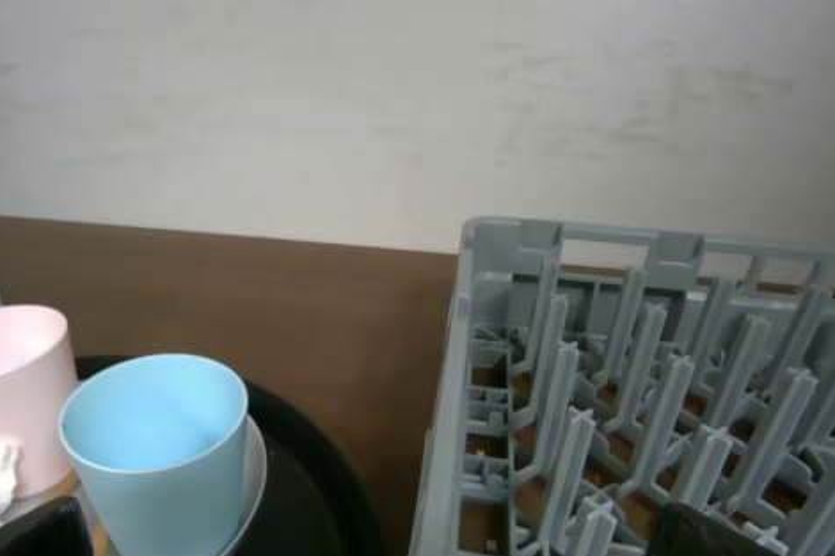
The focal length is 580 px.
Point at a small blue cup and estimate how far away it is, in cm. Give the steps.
Position in the image: (155, 416)
Edges: (126, 361), (220, 549)
Apparent size = sqrt((220 - 126)**2 + (549 - 361)**2) = 210 px
True size ~ 9.4 cm
Depth = focal length * true size / apparent size = 580 * 9.4 / 210 = 26.0 cm
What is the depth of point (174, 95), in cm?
59.9
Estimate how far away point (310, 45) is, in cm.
55.2
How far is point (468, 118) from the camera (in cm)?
55.7
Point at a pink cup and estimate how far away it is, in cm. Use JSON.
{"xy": [13, 347], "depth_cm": 31.7}
